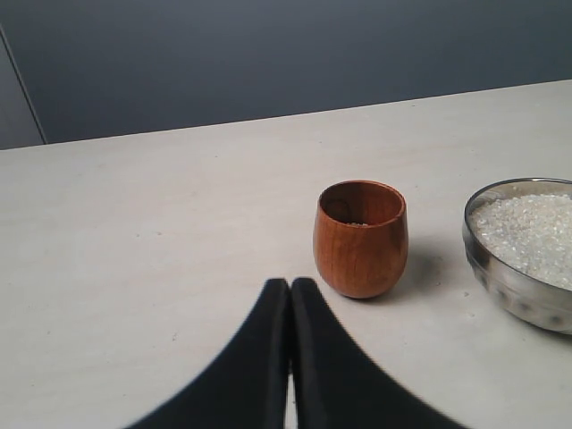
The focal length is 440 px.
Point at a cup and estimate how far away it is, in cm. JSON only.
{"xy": [360, 227], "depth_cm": 31.1}
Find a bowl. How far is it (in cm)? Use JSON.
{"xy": [542, 304], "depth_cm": 28.4}
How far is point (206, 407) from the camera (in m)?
0.062
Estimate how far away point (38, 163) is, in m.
0.618
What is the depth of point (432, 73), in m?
0.998
